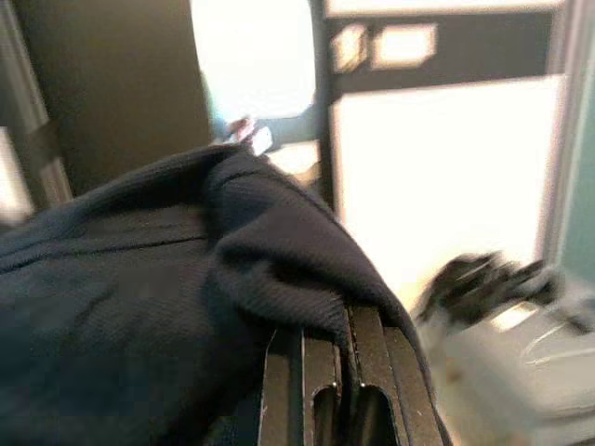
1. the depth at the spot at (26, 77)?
1030 millimetres
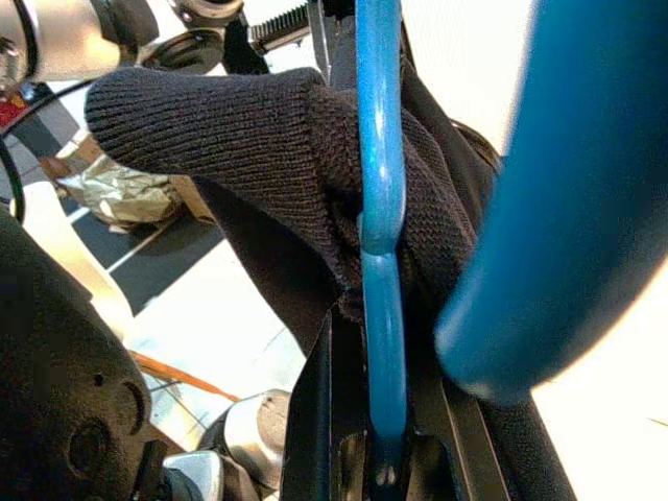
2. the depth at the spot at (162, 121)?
71 millimetres
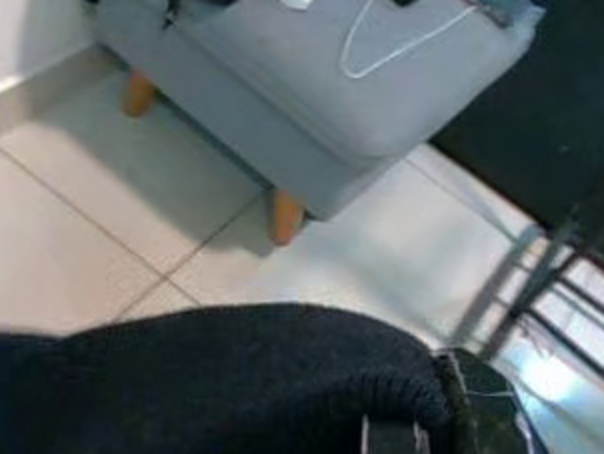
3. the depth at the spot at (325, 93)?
985 millimetres
